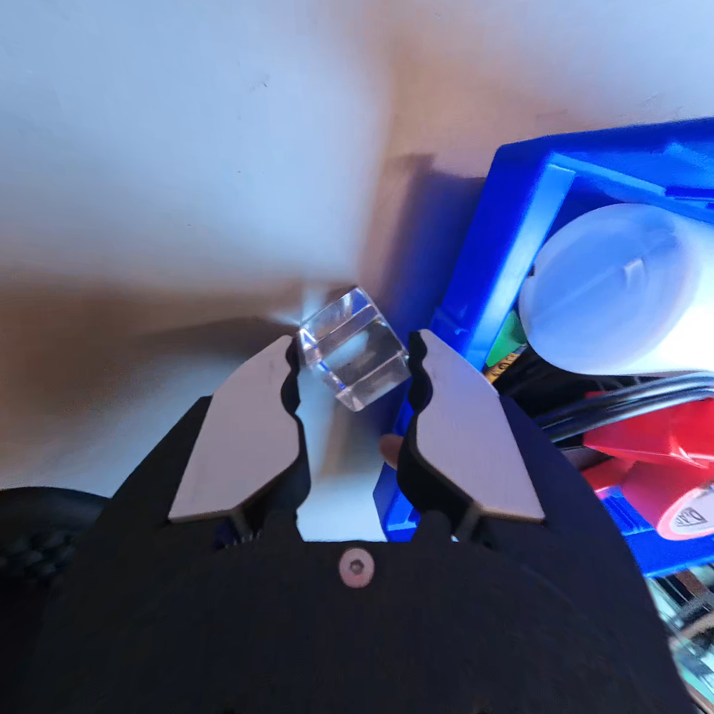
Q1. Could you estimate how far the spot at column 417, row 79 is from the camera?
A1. ~4.4 inches.

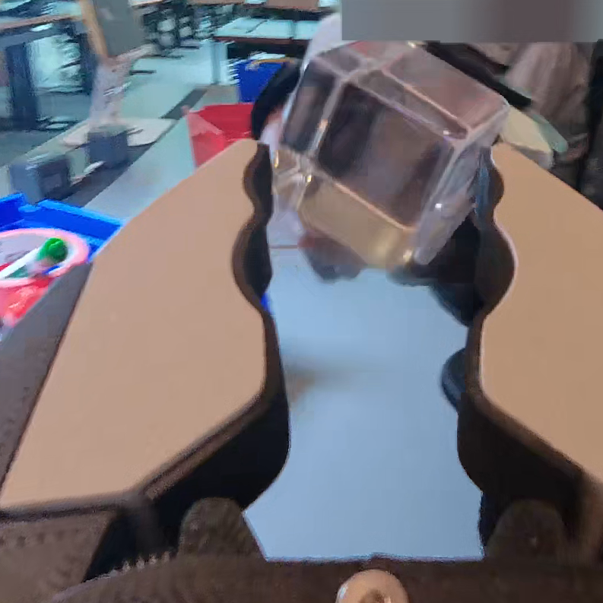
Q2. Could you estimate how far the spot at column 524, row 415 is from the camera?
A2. ~2.8 inches.

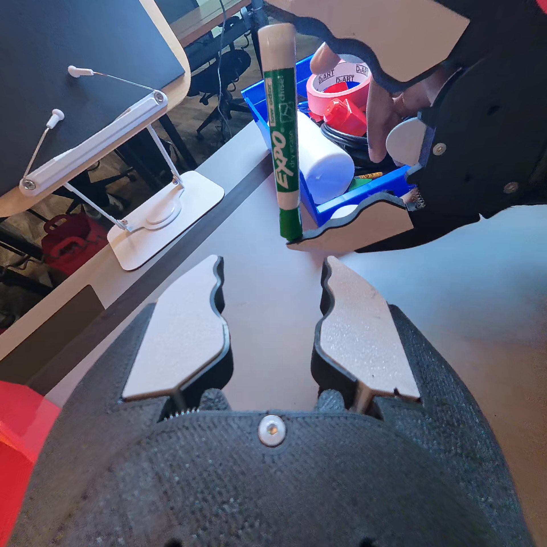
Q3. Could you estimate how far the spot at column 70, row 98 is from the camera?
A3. ~10.8 inches.

